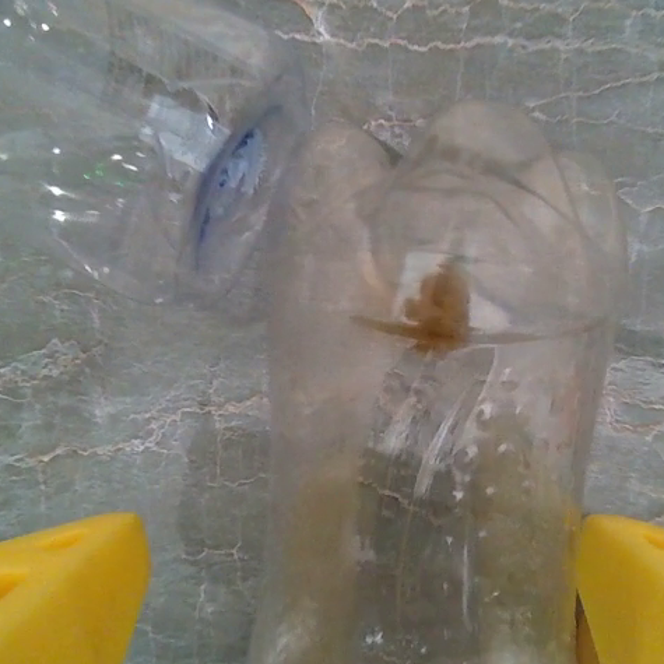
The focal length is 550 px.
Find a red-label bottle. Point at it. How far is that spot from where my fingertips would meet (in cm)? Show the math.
Where the fingertips would meet: at (360, 540), depth ≈ 9.4 cm
Red-label bottle: at (445, 420), depth ≈ 11.9 cm
Forward = object depth − fingertip depth = 11.9 − 9.4 = 2.5 cm
Right of the fingertips ≈ 1.9 cm
Down from the fingertips ≈ -1.7 cm
Total distance = √(forward² + right² + down²) = √(2.5² + 1.9² + (-1.7)²) = 3.6 cm
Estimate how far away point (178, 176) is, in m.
0.133
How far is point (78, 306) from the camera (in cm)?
13.3
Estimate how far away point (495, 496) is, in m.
0.118
